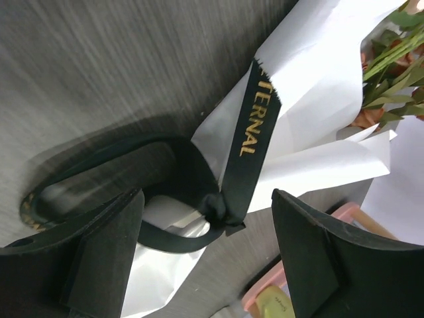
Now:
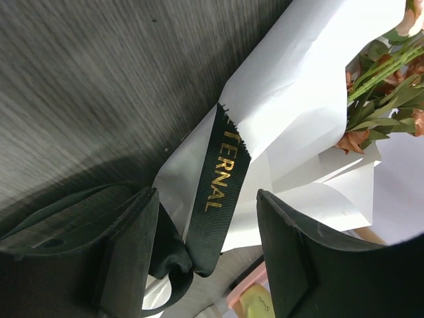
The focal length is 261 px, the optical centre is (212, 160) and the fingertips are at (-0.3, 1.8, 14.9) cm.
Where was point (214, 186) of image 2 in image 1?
[248, 133]
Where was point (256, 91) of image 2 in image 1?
[285, 50]
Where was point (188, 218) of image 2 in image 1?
[223, 166]
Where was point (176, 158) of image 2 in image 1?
[212, 117]
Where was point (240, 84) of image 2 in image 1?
[270, 48]
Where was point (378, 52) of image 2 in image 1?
[390, 39]
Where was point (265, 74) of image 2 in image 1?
[292, 36]
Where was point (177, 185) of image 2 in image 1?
[212, 143]
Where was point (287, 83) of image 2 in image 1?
[312, 43]
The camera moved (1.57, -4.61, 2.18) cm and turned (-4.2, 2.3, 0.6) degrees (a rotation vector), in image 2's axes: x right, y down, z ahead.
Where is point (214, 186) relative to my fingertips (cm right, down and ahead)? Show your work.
Same point in image 1: (248, 133)
Lens distortion: small
Corrected for the turn = (248, 133) rotated by (4.2, -2.3, -0.6) degrees = (237, 113)
Shift in y = 113 - 186 = -73 px
Pixels from centre = 113 - 160 = -47 px
Depth = (focal length · move down - pixels from centre · move ahead) / shift = (261 · (-4.61) - (-47) · 2.18) / (-73) = (-1203.21 - (-102.46)) / (-73) = -1100.75 / (-73) = 15.1 cm
Right of the camera = (x - centre x) · depth / focal length = (214 - 212) · 15.1 / 261 = 0.1 cm
Down from the camera = (y - centre y) · depth / focal length = (186 - 160) · 15.1 / 261 = 1.5 cm
From the fingertips = (right, down, depth) - fingertips = (0.1, 1.5, 15.1) - (-0.3, 1.8, 14.9) = (0.4, -0.3, 0.2) cm
Would the fingertips close on that exact spot? yes
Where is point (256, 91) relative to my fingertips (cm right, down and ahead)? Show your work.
Same point in image 1: (285, 50)
Lens distortion: small
Corrected for the turn = (285, 50) rotated by (4.2, -2.3, -0.6) degrees = (275, 27)
Shift in y = 27 - 91 = -64 px
Pixels from centre = 27 - 160 = -133 px
Depth = (focal length · move down - pixels from centre · move ahead) / shift = (261 · (-4.61) - (-133) · 2.18) / (-64) = (-1203.21 - (-289.94)) / (-64) = -913.27 / (-64) = 14.3 cm
Right of the camera = (x - centre x) · depth / focal length = (256 - 212) · 14.3 / 261 = 2.4 cm
Down from the camera = (y - centre y) · depth / focal length = (91 - 160) · 14.3 / 261 = -3.8 cm
From the fingertips = (right, down, depth) - fingertips = (2.4, -3.8, 14.3) - (-0.3, 1.8, 14.9) = (2.7, -5.6, -0.6) cm
Would the fingertips close on that exact spot? no
